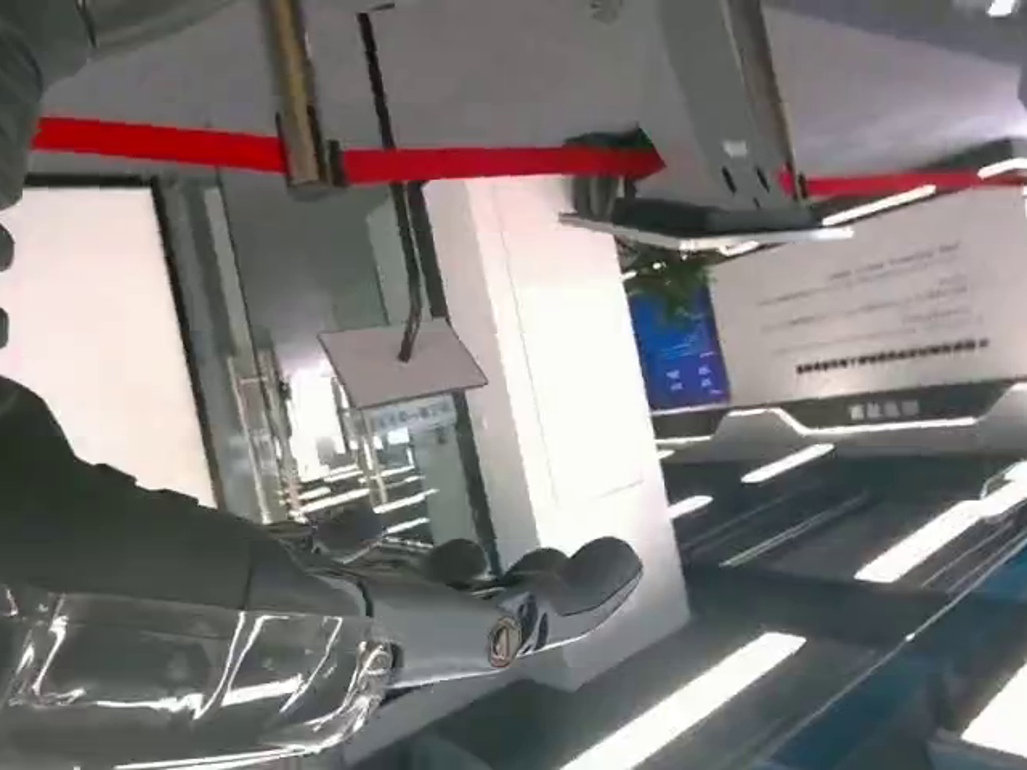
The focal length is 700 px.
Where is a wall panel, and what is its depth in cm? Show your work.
Pixel: (901, 307)
Edge pixels: (883, 215), (911, 386)
Span in pixels = √((911 − 883)² + (386 − 215)²) = 173 px
Actual span ≈ 169.3 cm
Depth = focal length × actual span ÷ span in pixels = 700 × 169.3 ÷ 173 = 685.0 cm
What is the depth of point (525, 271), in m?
3.547
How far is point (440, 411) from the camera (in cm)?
383.8
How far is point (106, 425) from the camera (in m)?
2.696
